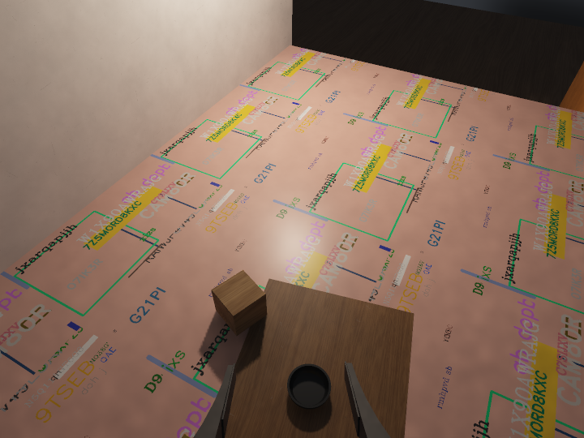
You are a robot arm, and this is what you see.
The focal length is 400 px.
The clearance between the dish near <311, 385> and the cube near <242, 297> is 89 mm.
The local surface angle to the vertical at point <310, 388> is 90°.
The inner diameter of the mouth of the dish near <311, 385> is 48 mm.
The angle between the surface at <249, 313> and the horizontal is 90°.
